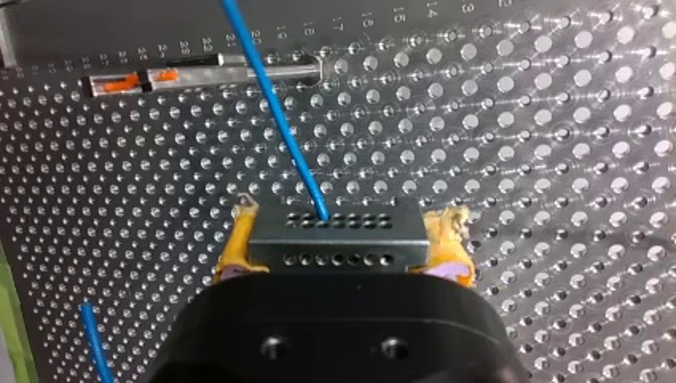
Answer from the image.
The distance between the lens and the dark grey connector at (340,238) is 10.8 cm.
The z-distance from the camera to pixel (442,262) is 11.1 cm.
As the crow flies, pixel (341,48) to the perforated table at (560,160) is 15.0 cm.
